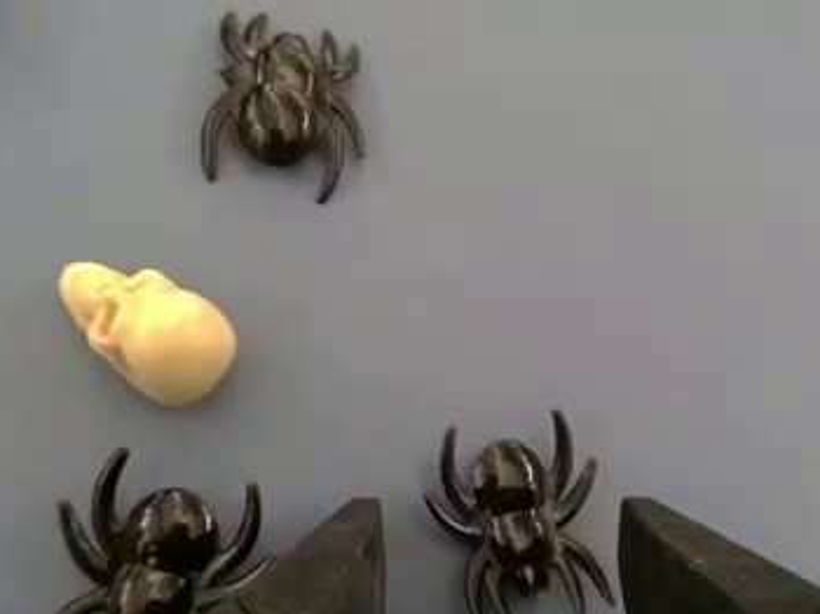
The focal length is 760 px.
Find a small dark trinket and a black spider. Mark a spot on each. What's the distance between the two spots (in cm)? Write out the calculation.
Small dark trinket: pixel (289, 111), depth ≈ 11.5 cm
Black spider: pixel (507, 521), depth ≈ 10.9 cm
Offset across the image ≈ 6.9 cm
Depth offset = 11.5 - 10.9 = 0.6 cm
Straight-line distance = √(offset across the image² + depth offset²) = √(6.9² + 0.6²) = 6.9 cm
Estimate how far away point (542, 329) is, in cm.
12.1
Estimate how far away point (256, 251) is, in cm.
11.2
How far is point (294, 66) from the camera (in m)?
0.117
